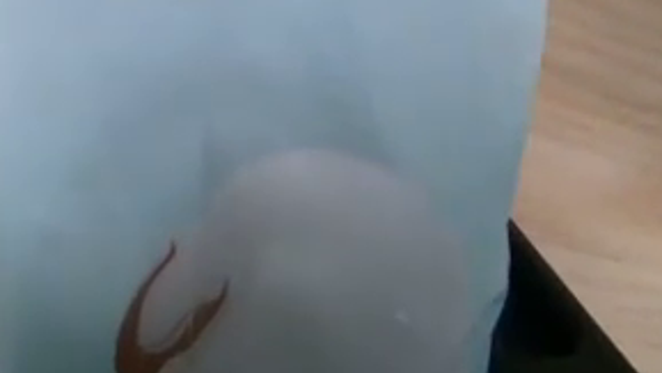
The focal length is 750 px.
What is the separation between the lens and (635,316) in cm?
20.9

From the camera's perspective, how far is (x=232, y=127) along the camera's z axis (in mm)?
70

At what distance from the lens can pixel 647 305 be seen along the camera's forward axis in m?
0.210

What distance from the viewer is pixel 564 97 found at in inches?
8.37

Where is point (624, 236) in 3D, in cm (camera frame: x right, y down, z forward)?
(7.3, 1.3, 21.1)

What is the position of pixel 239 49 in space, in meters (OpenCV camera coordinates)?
(-0.008, -0.013, 0.070)

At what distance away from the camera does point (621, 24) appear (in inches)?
8.63

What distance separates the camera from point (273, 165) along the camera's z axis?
0.231 feet

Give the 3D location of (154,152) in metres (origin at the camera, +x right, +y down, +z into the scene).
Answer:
(-0.016, -0.003, 0.069)

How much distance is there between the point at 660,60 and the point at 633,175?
0.033m

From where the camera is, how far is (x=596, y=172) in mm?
211

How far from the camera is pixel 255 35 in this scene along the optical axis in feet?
0.229

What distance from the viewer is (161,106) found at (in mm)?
69
